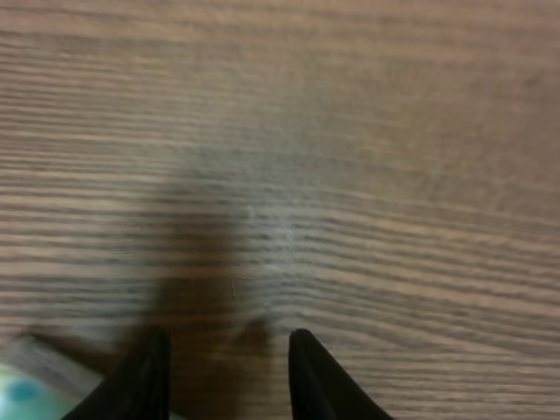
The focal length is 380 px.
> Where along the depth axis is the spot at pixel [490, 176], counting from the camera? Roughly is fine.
14 centimeters.
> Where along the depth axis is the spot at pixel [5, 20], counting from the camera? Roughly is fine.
12 centimeters.
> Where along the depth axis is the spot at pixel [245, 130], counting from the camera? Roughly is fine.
13 centimeters.
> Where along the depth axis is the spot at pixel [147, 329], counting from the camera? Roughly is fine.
11 centimeters.
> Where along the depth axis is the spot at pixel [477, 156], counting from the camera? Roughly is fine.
14 centimeters.
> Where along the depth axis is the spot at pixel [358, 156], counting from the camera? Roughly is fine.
13 centimeters.
